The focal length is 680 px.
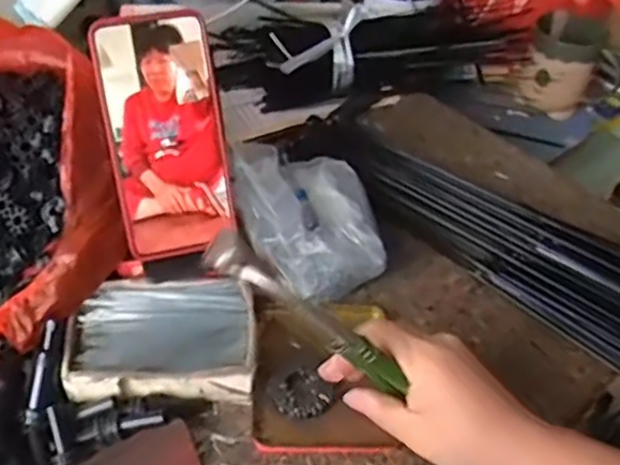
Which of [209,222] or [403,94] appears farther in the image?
[403,94]

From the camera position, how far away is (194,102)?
1.512ft

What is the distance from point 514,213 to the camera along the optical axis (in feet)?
1.919

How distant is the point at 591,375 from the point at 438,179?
0.205 meters

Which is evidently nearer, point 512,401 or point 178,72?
point 512,401

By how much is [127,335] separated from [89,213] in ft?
0.294

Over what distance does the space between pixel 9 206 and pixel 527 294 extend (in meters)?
0.406

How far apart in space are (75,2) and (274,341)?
45.2 centimetres

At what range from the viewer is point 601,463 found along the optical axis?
1.195 ft

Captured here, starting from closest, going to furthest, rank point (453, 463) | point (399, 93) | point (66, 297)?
point (453, 463) → point (66, 297) → point (399, 93)

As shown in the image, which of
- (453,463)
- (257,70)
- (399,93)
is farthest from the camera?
(399,93)

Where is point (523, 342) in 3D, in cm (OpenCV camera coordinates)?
(16.3, 8.4, 53.3)

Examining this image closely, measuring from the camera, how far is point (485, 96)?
840 millimetres

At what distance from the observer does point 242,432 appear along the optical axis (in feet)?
1.491

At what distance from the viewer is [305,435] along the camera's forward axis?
456mm

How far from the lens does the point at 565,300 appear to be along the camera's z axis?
54.3 cm

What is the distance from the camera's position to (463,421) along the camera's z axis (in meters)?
0.374

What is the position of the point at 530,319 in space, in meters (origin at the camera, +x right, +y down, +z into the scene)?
(0.172, 0.068, 0.543)

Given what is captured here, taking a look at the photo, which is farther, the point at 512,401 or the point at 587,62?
the point at 587,62

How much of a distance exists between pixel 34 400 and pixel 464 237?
360 millimetres

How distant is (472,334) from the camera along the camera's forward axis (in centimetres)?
53.4

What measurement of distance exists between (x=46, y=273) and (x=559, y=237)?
0.398 meters

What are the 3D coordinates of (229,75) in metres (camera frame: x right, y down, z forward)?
(-0.085, -0.167, 0.718)
